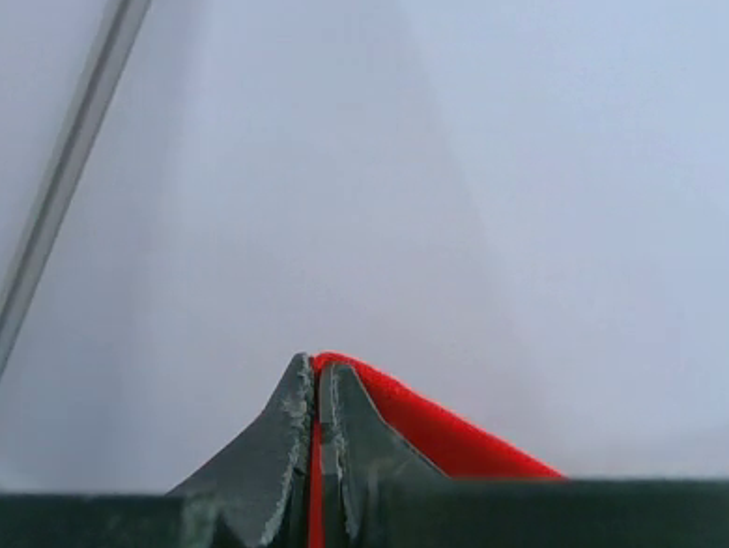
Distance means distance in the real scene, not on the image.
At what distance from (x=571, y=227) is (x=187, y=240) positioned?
1.341 feet

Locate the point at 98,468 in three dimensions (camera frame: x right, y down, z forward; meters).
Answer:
(-0.333, 0.243, 0.901)

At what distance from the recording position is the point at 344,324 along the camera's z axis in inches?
32.22

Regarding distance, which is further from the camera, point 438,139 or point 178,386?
point 178,386

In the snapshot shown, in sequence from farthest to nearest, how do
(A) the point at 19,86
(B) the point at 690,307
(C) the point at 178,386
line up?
(C) the point at 178,386, (B) the point at 690,307, (A) the point at 19,86

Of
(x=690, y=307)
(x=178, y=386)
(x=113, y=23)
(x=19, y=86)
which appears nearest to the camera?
(x=19, y=86)

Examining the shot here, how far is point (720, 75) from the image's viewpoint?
71.6 cm

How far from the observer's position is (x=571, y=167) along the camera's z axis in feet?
2.465

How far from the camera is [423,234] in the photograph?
2.566ft

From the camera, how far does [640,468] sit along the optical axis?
85.5 centimetres

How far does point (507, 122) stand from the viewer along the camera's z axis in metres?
0.741

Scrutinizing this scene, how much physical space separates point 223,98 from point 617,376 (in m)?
0.521

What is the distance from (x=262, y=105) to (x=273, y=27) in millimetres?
77

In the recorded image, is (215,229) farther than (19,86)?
Yes

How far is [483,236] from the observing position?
0.780 metres

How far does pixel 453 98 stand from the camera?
2.418 feet

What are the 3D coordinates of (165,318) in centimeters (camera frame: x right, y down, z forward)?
(-22.7, 5.1, 82.9)

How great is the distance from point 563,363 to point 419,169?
27.0cm

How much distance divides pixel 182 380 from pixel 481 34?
502mm

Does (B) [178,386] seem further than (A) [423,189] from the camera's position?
Yes

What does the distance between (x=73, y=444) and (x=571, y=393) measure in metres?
0.600

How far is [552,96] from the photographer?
2.397ft

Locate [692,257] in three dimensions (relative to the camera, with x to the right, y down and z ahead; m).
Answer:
(0.341, -0.017, 0.774)
